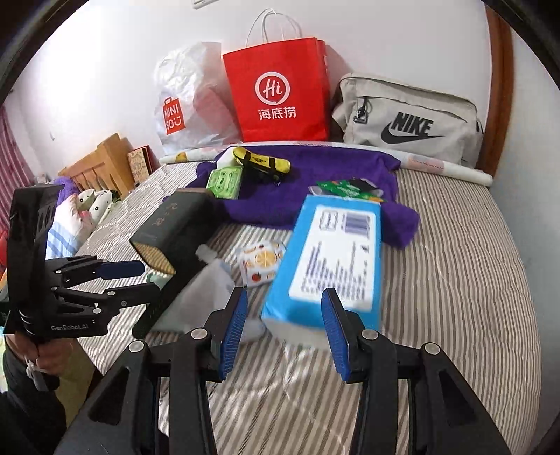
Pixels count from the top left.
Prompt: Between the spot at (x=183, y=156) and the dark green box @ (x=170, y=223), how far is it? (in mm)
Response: Around 377 millimetres, point to point.

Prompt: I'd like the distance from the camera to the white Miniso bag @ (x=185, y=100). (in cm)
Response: About 42.0 centimetres.

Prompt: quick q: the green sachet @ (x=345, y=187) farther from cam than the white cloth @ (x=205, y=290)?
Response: Yes.

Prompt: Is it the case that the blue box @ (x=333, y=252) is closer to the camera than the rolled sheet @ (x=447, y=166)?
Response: Yes.

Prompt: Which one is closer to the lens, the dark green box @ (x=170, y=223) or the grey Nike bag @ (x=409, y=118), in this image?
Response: The nearer one is the dark green box.

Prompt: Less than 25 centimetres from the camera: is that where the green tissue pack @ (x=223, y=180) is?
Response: No.

